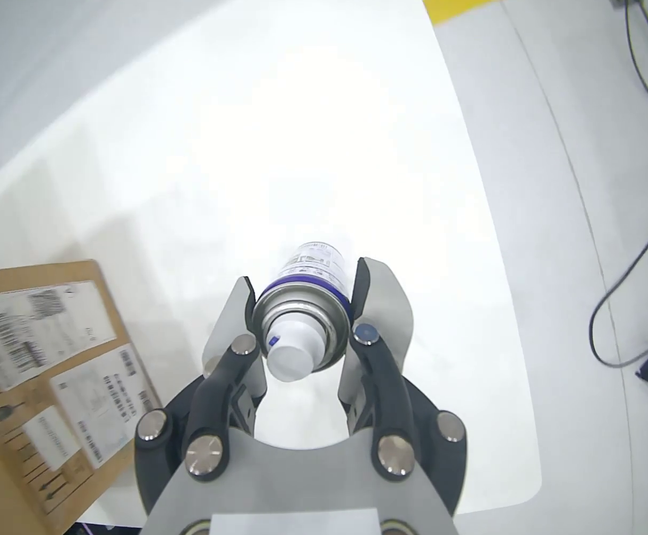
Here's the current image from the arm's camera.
[request] Where along the depth axis is the surface at (262, 128), counting from the camera?
[a] 23.6 centimeters
[b] 47.7 centimeters
[reply] [a] 23.6 centimeters
[request] distance from camera to the surface at (356, 199)?
[a] 23.5 centimeters
[b] 12.1 centimeters
[reply] [a] 23.5 centimeters
[request] What's the z-distance of the surface at (113, 125) from the camera?
[a] 40.5 centimeters
[b] 25.6 centimeters
[c] 63.9 centimeters
[reply] [b] 25.6 centimeters
[request] Tell me how far into the scene the surface at (338, 434) sits, measured from the camera.
[a] 86.4 centimeters
[b] 28.0 centimeters
[c] 49.2 centimeters
[reply] [b] 28.0 centimeters
[request] So which is further, the surface at (552, 378) or the surface at (237, 150)?
[a] the surface at (552, 378)
[b] the surface at (237, 150)
[reply] [a] the surface at (552, 378)
[request] what is distance of the surface at (124, 223) to the camera
[a] 50.3 centimeters
[b] 27.4 centimeters
[reply] [b] 27.4 centimeters
